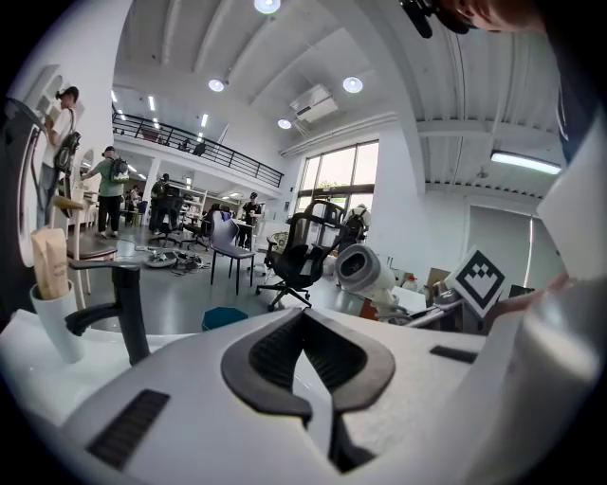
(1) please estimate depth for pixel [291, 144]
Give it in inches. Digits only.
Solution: 260
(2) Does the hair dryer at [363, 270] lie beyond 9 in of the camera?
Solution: nope
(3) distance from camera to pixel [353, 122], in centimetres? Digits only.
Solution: 392
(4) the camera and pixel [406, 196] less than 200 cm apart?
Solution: nope
